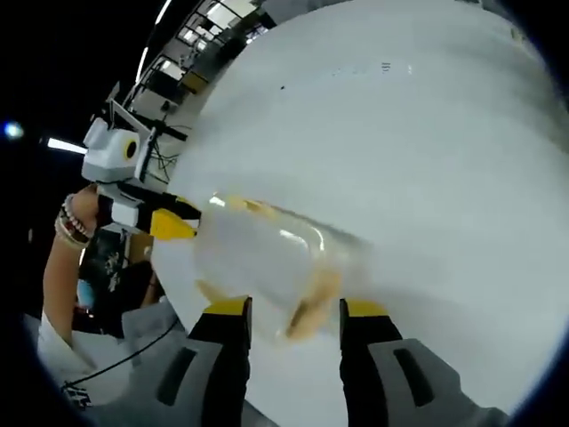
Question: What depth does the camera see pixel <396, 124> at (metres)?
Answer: 0.177 metres

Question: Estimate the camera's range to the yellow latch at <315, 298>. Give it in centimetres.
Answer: 19.0 centimetres

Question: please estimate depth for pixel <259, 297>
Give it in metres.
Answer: 0.235 metres

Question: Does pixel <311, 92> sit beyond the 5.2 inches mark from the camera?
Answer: yes

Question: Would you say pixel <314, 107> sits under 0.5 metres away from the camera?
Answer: yes

